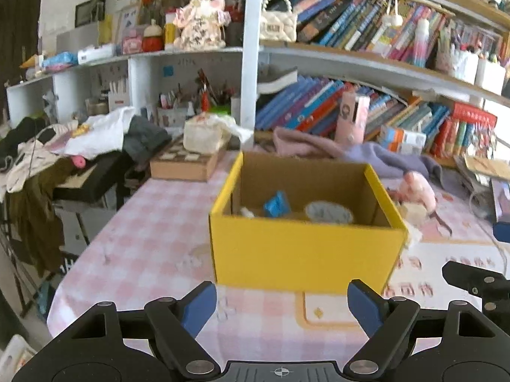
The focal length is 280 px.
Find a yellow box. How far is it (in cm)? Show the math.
Pixel: (305, 255)
Opposite edges: (208, 215), (406, 237)
Apparent span = √((406 - 208)² + (237 - 215)²) = 199 px
Physical span ≈ 23.4 cm
Distance from the camera = focal length × physical span / apparent span = 280 × 23.4 / 199 = 32.9 cm
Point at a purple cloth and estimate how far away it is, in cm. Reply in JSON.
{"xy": [391, 160], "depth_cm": 72.7}
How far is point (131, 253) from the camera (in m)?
0.401
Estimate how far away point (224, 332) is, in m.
0.310
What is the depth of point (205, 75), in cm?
85.0
